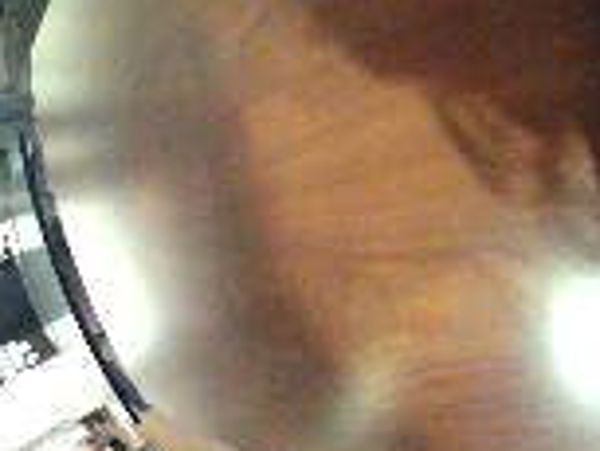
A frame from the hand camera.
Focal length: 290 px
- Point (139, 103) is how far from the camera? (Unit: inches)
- That's 7.2 inches.
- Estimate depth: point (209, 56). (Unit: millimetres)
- 139 millimetres, roughly.
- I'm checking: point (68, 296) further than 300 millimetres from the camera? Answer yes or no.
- yes
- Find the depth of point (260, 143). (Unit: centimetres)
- The camera is 13.9 centimetres from point (260, 143).
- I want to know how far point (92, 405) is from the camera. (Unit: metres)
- That's 5.319 metres.
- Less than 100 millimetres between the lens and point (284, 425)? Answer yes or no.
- no
